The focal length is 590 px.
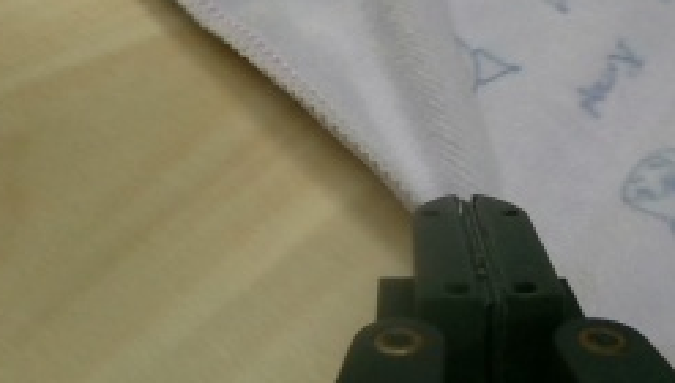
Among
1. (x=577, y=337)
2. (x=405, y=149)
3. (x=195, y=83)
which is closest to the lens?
(x=577, y=337)

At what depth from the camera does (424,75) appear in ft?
0.39

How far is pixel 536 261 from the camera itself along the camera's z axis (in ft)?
0.26

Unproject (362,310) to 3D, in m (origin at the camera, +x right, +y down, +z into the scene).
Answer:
(0.005, 0.022, 0.108)

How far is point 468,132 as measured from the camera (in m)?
0.11

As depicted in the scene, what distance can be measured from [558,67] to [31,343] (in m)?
0.12

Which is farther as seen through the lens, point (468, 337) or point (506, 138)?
point (506, 138)

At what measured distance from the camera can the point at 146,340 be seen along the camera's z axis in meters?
0.11

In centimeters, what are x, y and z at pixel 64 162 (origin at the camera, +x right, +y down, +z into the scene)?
(-5.4, -0.6, 12.5)

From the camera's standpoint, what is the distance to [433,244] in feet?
0.28

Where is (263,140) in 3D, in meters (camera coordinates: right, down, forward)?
(-0.014, -0.010, 0.118)

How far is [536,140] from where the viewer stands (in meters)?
0.12

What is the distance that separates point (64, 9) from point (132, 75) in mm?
24

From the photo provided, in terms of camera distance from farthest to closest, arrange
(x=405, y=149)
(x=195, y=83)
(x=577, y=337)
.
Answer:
(x=195, y=83) > (x=405, y=149) > (x=577, y=337)

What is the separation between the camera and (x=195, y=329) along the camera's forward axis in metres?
0.11

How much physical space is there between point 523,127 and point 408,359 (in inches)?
2.87

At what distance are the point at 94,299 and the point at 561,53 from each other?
11.5cm

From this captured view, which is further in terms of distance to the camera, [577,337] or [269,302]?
[269,302]

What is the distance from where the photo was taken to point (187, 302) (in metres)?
0.11

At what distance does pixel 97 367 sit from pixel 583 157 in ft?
0.33

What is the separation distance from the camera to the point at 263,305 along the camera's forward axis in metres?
0.11

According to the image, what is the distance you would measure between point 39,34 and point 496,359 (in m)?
0.12

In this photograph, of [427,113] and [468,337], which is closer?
[468,337]
